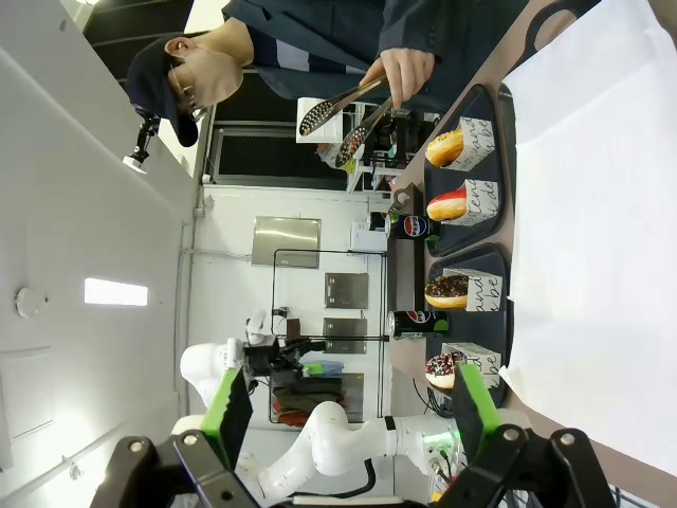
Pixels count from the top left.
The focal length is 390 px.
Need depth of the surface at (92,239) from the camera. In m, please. 2.27
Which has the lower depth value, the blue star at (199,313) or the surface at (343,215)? not in view
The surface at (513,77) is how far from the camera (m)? 0.43
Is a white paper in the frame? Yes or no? yes
